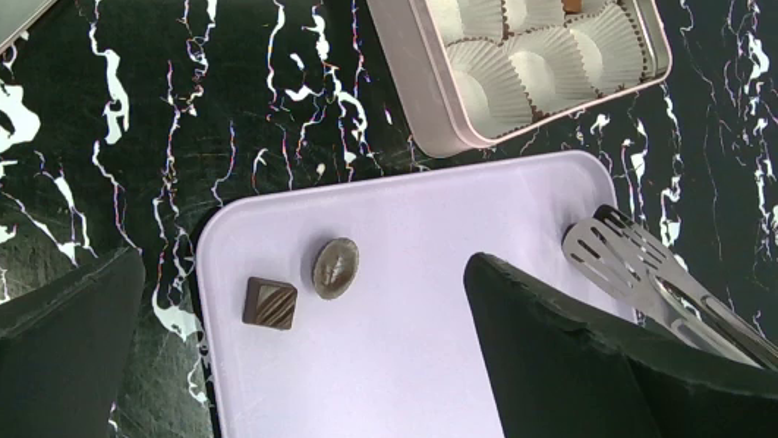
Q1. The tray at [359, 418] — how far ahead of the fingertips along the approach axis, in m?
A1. Roughly 0.037m

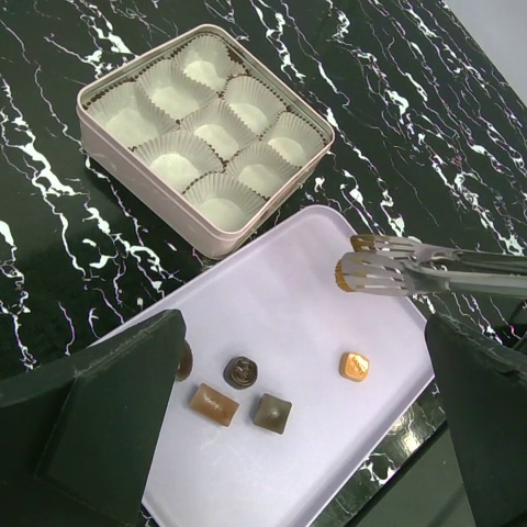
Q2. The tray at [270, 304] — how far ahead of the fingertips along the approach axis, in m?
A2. Roughly 0.157m

